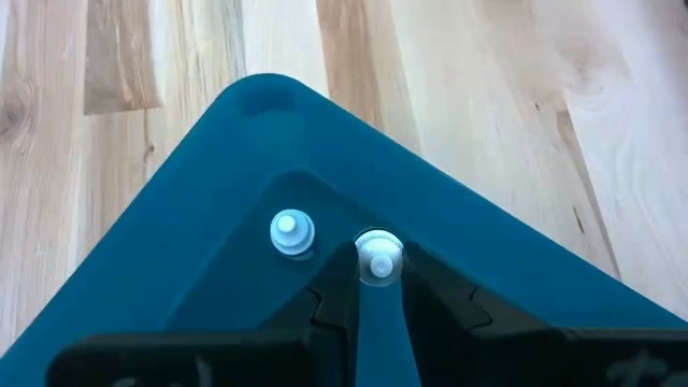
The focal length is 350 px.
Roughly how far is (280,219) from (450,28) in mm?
160

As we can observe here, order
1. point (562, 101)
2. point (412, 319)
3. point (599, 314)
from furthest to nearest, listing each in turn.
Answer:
1. point (562, 101)
2. point (599, 314)
3. point (412, 319)

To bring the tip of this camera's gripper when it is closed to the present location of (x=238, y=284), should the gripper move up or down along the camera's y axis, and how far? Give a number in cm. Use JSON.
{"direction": "down", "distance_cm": 2.3}

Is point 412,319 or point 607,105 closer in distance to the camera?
point 412,319

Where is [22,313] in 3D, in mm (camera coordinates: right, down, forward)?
(-147, 54, 159)

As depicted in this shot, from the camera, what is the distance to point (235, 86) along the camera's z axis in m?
0.12

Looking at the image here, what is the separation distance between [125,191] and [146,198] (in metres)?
0.08

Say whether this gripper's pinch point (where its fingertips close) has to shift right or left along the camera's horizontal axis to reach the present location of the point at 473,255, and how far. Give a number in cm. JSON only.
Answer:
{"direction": "right", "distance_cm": 4.4}

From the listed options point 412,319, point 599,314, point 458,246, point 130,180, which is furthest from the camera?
point 130,180

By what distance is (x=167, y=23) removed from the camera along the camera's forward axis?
0.20 m

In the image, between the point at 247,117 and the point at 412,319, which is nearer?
the point at 412,319

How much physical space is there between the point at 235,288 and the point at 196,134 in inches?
3.17

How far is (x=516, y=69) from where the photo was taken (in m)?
0.20

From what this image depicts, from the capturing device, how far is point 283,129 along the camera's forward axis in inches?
5.68

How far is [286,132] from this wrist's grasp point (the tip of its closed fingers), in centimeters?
6.9

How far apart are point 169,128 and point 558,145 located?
0.686 ft

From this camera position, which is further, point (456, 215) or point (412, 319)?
point (456, 215)

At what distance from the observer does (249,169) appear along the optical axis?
15.5 centimetres

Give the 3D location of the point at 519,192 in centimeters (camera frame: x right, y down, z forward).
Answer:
(9.1, -0.2, 18.2)

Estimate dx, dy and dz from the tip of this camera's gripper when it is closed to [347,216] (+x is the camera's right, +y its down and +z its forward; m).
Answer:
(-0.009, -0.008, 0.064)

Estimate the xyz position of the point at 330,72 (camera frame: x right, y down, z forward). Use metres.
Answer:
(-0.008, -0.069, 0.195)

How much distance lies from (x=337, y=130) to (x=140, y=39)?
14.7 centimetres

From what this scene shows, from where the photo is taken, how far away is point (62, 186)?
0.17 m

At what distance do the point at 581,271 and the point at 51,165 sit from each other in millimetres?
236

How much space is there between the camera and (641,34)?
210mm

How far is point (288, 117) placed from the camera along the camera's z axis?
137mm

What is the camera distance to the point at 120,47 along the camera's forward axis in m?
0.20
